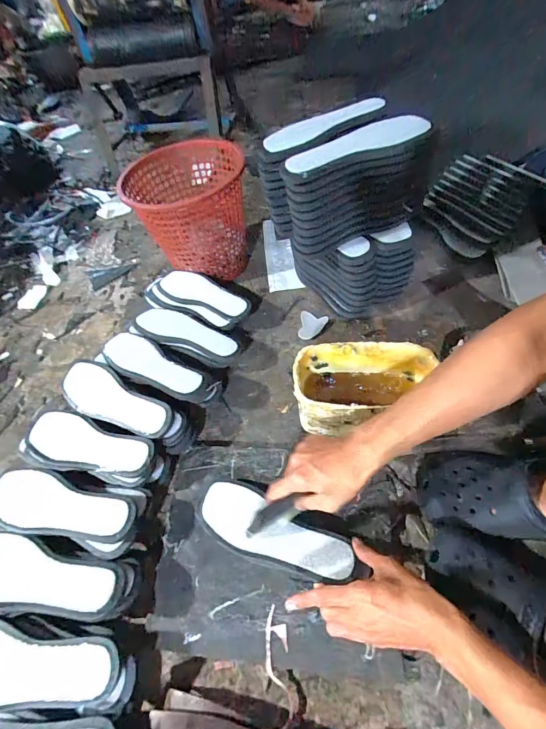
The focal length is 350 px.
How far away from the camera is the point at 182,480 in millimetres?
572

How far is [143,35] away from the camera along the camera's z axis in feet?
3.795

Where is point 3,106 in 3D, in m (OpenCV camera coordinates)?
(-1.441, -1.380, 1.889)

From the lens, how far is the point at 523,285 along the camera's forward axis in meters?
0.735

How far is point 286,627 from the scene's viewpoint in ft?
1.464

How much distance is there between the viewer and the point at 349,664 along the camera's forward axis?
1.393 feet

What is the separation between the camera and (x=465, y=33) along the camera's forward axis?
0.551 m

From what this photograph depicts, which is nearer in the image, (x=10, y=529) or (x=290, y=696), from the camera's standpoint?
(x=290, y=696)

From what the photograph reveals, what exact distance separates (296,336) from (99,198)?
935mm

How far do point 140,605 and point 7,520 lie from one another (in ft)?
0.728

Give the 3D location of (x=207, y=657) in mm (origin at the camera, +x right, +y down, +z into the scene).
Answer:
(-83, 374, 451)

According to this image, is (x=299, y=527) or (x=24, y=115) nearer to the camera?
(x=299, y=527)

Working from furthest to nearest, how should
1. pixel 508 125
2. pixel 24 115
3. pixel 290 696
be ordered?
pixel 24 115
pixel 508 125
pixel 290 696

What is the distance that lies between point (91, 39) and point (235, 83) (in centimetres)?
47.8

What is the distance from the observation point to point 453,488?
0.494 m

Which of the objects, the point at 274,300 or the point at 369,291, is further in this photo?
the point at 274,300

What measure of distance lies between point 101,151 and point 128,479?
1.484 meters

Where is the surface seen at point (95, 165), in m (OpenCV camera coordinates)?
(-0.698, -0.784, 1.390)

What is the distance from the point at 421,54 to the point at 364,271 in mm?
343

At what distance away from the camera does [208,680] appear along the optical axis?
0.435 metres

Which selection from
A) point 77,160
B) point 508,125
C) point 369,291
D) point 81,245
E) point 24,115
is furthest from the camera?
point 24,115

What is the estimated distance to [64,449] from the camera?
553mm

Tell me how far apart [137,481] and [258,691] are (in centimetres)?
30.3
